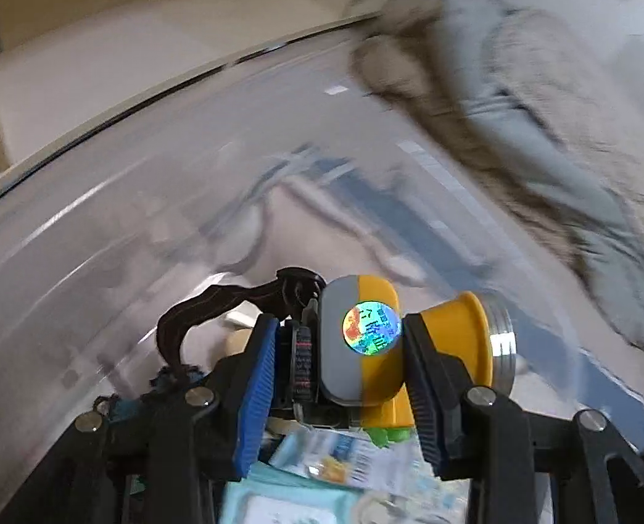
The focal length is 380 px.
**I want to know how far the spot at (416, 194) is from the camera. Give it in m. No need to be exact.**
0.51 meters

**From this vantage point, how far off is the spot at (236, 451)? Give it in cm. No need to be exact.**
7 centimeters

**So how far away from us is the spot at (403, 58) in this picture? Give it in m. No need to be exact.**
0.56 meters

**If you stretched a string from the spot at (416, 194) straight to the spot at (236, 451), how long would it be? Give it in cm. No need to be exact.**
48 centimeters

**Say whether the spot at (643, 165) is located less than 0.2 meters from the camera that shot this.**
no

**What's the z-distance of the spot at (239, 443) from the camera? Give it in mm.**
72 millimeters

